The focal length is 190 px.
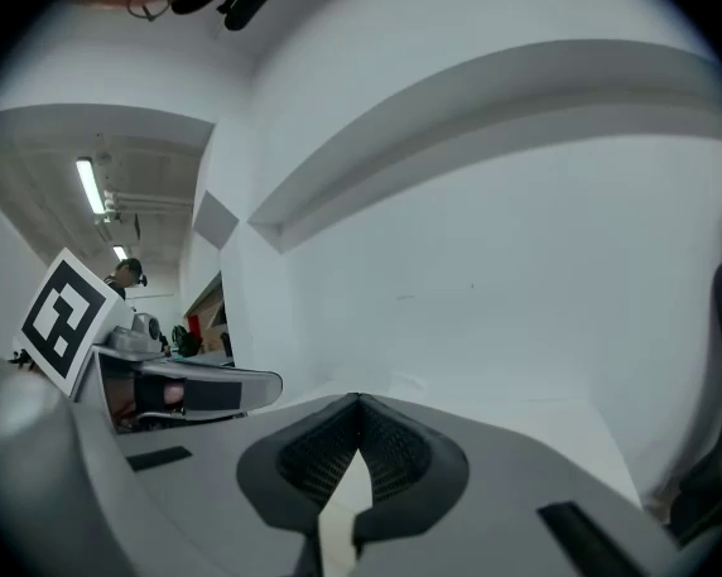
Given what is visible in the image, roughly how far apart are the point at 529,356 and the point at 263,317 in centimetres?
88.9

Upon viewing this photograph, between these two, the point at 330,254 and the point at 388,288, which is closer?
the point at 388,288

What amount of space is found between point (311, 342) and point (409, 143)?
2.554 ft

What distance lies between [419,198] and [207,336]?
10.661 feet

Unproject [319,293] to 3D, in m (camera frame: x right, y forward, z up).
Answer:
(-0.154, 0.705, -0.019)

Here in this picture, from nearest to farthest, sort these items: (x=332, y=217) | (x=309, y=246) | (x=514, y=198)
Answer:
1. (x=514, y=198)
2. (x=332, y=217)
3. (x=309, y=246)

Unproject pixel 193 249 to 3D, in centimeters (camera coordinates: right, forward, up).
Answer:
(-219.4, 203.5, 53.8)

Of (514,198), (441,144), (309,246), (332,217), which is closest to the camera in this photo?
(514,198)

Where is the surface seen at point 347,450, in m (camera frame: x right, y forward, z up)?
(-0.008, 0.082, -0.086)

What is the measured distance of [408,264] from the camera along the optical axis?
1.601 ft

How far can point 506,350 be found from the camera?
13.59 inches

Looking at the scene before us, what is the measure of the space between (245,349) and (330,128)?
880 mm

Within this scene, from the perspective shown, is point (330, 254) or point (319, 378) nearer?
point (330, 254)

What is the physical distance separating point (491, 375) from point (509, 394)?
65 mm

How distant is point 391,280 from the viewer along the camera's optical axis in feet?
1.71

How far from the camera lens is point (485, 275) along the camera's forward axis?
0.37 metres

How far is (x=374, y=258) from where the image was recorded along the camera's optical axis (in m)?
0.55

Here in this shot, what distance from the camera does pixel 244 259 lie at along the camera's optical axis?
2.382ft

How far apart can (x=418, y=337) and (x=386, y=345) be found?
0.339 ft

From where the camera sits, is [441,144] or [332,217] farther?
[332,217]

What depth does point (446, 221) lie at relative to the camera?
42.1cm

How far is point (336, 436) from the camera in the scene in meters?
0.07

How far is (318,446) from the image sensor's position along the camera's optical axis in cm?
6.3
